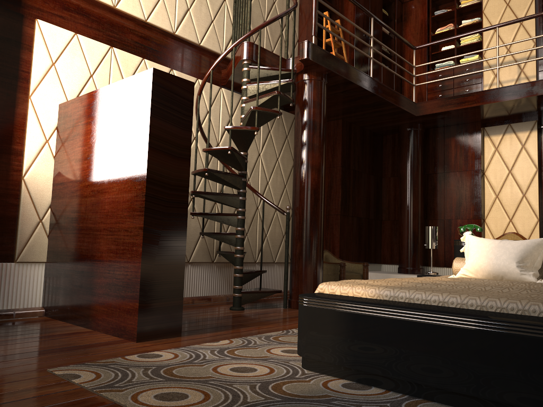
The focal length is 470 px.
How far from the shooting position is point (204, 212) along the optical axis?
4.53m

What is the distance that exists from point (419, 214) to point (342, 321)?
170 inches

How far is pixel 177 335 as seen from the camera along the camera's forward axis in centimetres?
276

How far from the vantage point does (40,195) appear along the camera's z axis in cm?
339

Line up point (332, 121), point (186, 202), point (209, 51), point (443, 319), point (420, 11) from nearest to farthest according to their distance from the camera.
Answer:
point (443, 319) < point (186, 202) < point (209, 51) < point (332, 121) < point (420, 11)

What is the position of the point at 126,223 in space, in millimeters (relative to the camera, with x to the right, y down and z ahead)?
(-845, 116, 2739)

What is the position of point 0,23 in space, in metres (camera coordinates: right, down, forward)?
(-1.88, -1.25, 3.27)

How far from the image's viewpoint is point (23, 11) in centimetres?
345

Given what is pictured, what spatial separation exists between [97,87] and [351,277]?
121 inches

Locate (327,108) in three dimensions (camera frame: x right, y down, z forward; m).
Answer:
(0.67, -1.12, 5.56)

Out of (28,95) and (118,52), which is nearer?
(28,95)

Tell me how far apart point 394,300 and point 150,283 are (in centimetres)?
135

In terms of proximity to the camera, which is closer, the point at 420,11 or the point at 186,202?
the point at 186,202

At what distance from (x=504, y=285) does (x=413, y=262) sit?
349cm

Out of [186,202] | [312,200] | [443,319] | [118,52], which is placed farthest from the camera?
[312,200]

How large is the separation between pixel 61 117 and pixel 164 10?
149cm

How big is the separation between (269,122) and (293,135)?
44cm

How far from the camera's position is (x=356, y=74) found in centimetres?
472

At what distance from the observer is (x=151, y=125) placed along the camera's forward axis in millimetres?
2685

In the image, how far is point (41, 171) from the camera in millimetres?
3405

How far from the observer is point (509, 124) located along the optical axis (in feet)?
18.8

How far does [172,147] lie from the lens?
2.79 metres

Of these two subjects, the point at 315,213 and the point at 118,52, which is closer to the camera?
the point at 118,52
